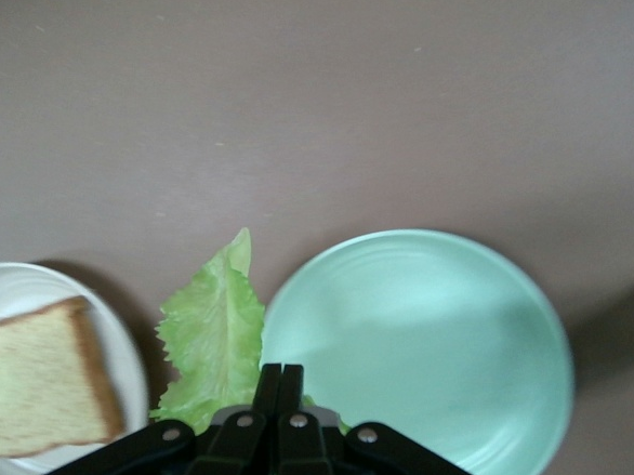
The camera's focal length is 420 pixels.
Which lies at a shorter distance from the camera: the spot at pixel (210, 246) or the spot at pixel (277, 396)? The spot at pixel (277, 396)
Based on this photo, what's the distance between the spot at pixel (210, 246) and the mint plate seen at (418, 345)? 16.3 centimeters
How far does the camera sit from the slice seen at (23, 382)? 31.5 centimeters
Between the spot at pixel (147, 392) and the slice seen at (23, 382), what's the distance? 9.3 centimeters
How far back from the lens is the mint plate seen at (418, 345)? 28.4 centimeters
How far back from the lens is the spot at pixel (224, 222)? 30.2 centimeters
The spot at pixel (143, 205) closer than the spot at pixel (382, 236)? True or false? False
